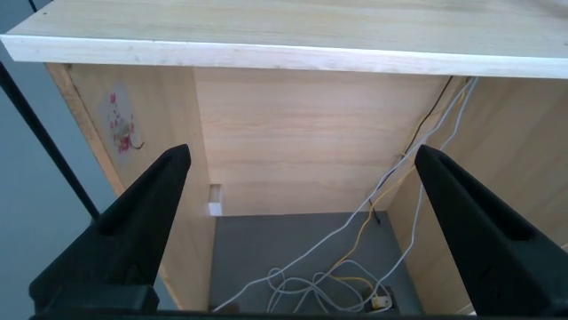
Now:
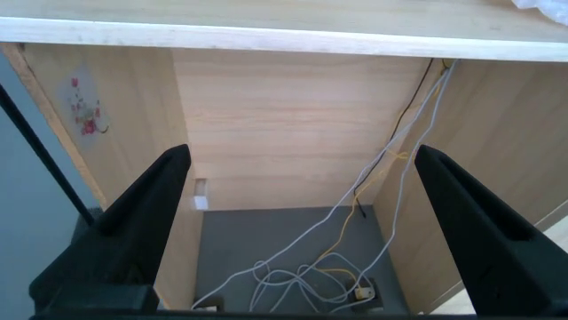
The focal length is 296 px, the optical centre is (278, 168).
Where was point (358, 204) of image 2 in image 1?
[373, 210]
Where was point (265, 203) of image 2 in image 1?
[279, 209]
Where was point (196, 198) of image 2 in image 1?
[210, 204]
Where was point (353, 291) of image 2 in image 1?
[370, 300]
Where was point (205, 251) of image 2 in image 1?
[219, 258]
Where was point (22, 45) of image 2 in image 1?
[70, 65]
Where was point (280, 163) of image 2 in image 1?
[297, 169]
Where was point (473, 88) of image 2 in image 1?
[501, 96]
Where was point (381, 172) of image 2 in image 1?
[397, 178]
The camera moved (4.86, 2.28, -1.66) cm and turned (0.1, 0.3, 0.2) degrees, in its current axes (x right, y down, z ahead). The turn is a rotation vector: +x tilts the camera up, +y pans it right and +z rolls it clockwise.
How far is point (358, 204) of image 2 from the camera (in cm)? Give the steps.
In image 1: (373, 210)
Lens distortion: small
Corrected for the turn = (373, 210) rotated by (-0.1, -0.3, -0.2) degrees = (371, 210)
Parallax in x = 371 − 358 = 13 px
Pixels from centre = 371 − 278 = 93 px
Depth = (focal length × move right − pixels from centre × move ahead) ÷ parallax = (296 × 4.86 − 93 × (-1.66)) ÷ 13 = (1438.56 − (-154.38)) ÷ 13 = 1592.94 ÷ 13 = 122.5 cm
